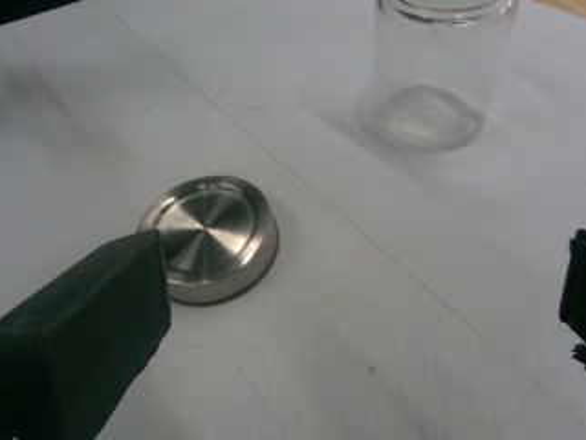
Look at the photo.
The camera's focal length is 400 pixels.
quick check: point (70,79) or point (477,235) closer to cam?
point (477,235)

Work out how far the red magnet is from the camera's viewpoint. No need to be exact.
This photo doesn't show any red magnet.

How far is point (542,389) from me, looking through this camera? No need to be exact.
157 mm

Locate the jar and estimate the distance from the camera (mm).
(438,76), 223 mm

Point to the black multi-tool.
No black multi-tool in view, so I can't say.

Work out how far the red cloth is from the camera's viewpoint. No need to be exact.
I can't answer that: there isn't a red cloth in the photo.

